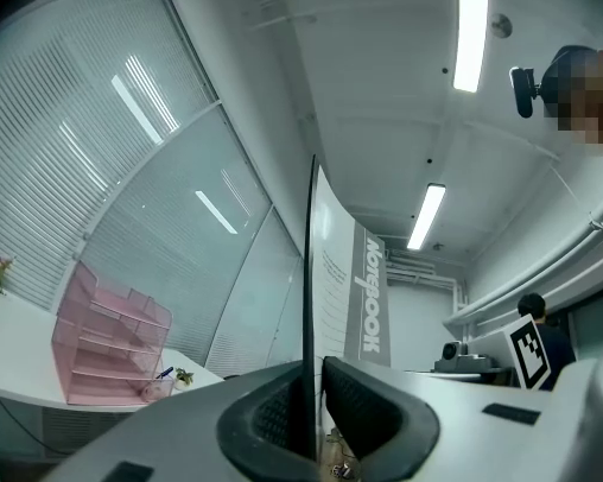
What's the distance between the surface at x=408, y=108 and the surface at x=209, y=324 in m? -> About 2.75 m.
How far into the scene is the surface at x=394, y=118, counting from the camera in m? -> About 1.65 m.
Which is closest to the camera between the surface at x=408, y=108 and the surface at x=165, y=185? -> The surface at x=165, y=185.
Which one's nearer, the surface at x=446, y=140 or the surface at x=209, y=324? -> The surface at x=209, y=324.
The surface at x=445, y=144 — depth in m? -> About 1.59 m.
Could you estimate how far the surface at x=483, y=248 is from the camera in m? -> About 2.27 m.
